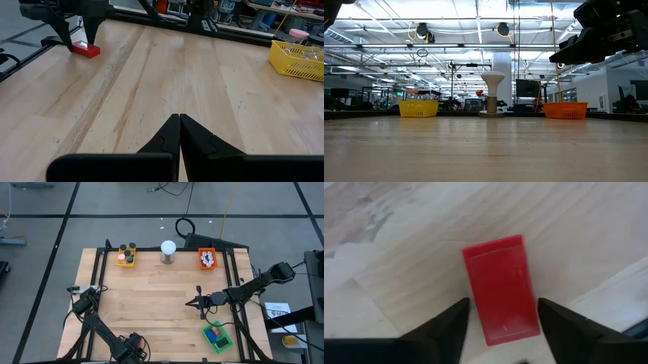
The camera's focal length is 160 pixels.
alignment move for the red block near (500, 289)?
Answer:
left by 0.3 cm, then up by 1.7 cm
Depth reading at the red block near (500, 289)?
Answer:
roughly 9.1 cm
